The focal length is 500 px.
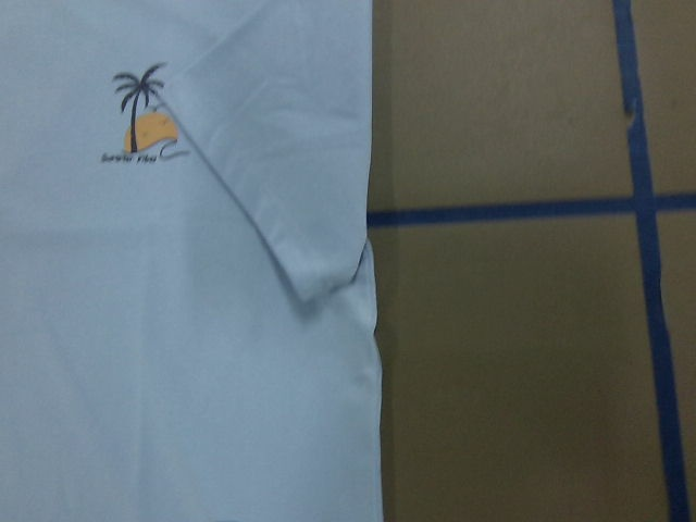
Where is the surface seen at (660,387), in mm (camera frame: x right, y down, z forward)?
(161, 67, 260)

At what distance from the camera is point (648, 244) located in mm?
271

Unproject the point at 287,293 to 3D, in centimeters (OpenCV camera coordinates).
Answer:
(-3.6, 2.0, 29.6)

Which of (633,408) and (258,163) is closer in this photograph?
(633,408)

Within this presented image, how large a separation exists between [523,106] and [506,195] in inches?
2.14

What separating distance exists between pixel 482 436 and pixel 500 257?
9.9cm

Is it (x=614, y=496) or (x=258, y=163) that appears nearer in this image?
(x=614, y=496)

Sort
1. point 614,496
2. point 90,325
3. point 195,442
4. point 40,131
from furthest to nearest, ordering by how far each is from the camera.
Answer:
point 40,131 > point 90,325 > point 195,442 > point 614,496

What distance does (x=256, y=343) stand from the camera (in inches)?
11.65

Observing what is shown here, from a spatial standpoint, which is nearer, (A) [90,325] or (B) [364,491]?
(B) [364,491]

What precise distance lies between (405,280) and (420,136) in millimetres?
87

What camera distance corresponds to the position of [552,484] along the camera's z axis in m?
0.264

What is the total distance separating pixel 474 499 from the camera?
10.60 inches

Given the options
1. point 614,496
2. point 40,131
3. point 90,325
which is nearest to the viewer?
point 614,496

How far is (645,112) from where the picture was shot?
0.281 metres

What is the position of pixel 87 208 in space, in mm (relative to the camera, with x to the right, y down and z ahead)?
(-171, -33, 329)

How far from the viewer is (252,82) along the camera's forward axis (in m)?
0.314

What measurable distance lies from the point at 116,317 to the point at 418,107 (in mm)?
227

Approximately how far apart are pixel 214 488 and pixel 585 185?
0.893 feet

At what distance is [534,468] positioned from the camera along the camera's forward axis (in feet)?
0.873

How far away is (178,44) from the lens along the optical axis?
0.333m

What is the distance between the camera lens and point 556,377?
270 millimetres

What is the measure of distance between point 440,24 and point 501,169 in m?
0.099
